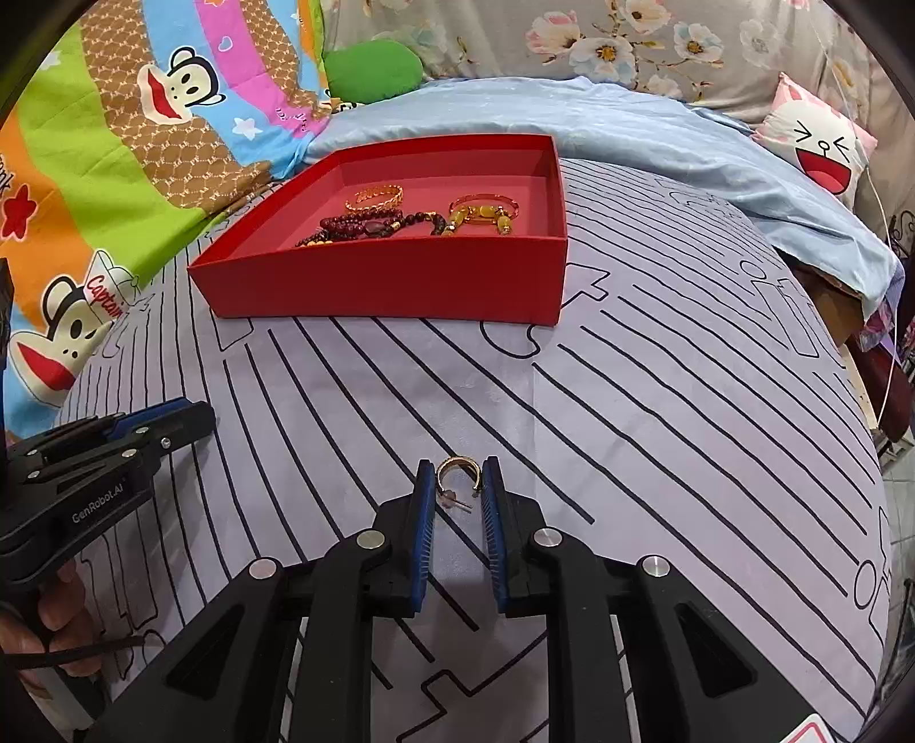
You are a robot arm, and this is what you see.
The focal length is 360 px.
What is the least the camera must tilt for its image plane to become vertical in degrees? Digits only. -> 49
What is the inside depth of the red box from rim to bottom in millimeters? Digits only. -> 50
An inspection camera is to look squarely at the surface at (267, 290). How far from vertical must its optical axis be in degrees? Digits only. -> 87
